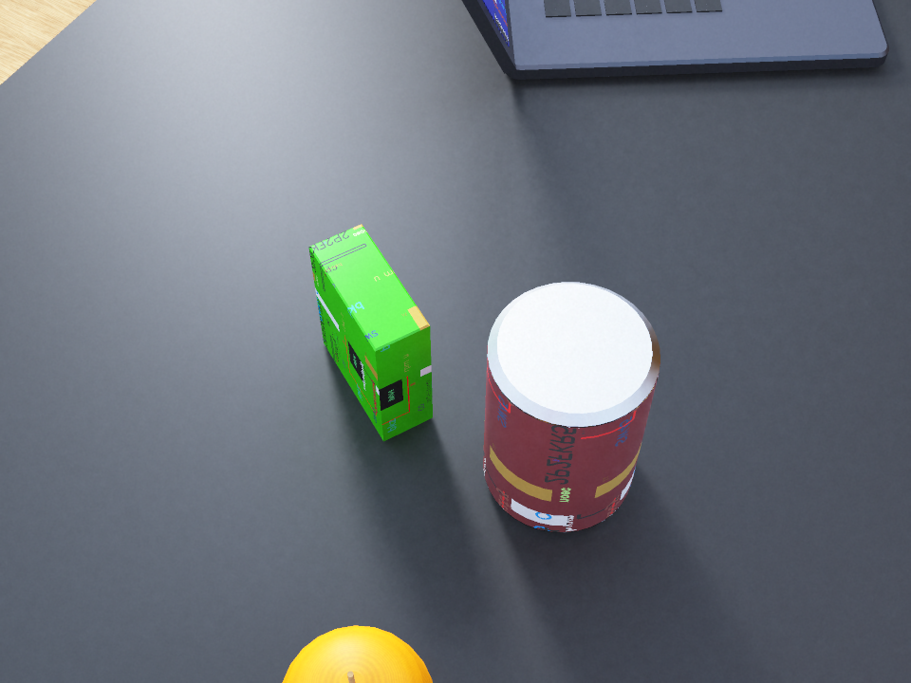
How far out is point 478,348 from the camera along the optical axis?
671 millimetres

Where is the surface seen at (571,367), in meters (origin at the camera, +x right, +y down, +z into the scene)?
(0.049, 0.011, 0.534)

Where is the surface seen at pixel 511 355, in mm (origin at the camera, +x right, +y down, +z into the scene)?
(23, 6, 538)

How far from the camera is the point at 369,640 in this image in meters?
0.525

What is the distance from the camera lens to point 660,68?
77.6 centimetres

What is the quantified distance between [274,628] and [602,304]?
21.1 centimetres

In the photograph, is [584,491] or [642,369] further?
[584,491]

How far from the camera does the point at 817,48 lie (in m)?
0.779

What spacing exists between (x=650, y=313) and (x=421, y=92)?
207mm

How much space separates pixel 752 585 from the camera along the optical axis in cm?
59.7

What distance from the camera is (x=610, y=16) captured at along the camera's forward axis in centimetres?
79.5

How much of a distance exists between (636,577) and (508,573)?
0.198 feet

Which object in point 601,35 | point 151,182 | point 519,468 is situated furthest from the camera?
point 601,35

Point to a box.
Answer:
(373, 331)

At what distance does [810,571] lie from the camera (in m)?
0.601

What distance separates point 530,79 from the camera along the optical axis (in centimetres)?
77.8

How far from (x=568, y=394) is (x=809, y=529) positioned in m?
0.166
